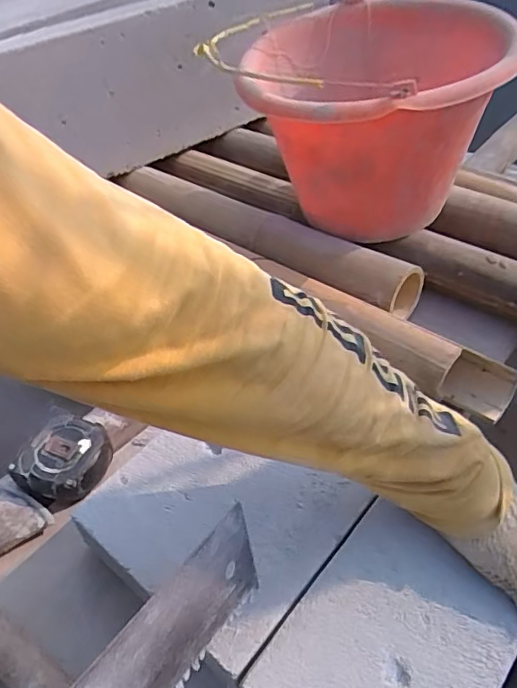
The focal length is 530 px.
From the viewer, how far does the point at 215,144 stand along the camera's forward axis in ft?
2.977

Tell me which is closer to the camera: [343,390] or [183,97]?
[343,390]

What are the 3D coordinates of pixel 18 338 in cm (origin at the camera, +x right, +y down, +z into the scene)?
(-9.1, -0.2, 20.0)

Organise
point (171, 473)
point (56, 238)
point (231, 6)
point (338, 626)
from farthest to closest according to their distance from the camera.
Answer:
point (231, 6) > point (171, 473) > point (338, 626) > point (56, 238)

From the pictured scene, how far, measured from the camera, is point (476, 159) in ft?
2.992

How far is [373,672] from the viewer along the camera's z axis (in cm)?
33.3

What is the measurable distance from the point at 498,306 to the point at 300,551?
38.0cm

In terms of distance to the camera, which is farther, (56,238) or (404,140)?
(404,140)

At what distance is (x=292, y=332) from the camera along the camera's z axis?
10.56 inches

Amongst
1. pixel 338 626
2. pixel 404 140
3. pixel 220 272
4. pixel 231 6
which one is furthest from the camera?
pixel 231 6

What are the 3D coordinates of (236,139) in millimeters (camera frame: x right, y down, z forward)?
(-38, -343, 912)

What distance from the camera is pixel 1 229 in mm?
180

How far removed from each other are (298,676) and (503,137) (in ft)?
2.917

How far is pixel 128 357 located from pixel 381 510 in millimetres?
254

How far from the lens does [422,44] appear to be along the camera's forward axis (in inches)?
27.17

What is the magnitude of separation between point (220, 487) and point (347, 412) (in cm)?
17.1

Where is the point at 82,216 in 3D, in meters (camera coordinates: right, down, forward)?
(-0.067, -0.048, 0.204)

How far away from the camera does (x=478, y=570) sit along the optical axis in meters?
0.355

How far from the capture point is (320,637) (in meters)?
0.347

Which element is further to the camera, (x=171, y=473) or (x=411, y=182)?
(x=411, y=182)

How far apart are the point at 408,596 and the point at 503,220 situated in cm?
49.2

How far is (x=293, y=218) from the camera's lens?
0.728 meters

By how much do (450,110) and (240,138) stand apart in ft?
1.542
